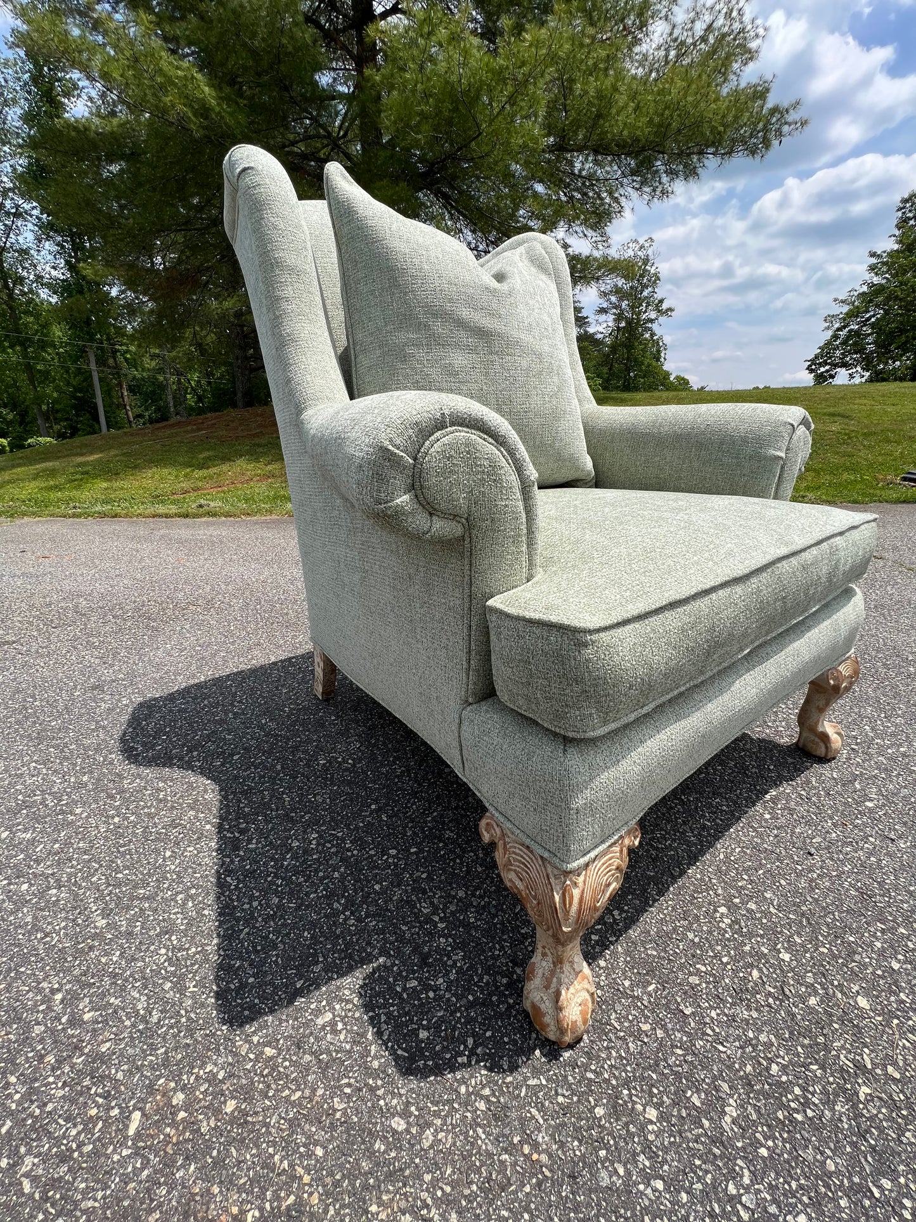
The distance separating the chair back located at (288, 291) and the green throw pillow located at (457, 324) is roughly 294 mm.
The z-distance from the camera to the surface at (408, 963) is 904 mm.
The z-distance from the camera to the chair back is 1118 mm.
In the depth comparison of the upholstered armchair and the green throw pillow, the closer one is the upholstered armchair.
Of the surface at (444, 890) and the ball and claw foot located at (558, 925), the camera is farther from the surface at (444, 890).
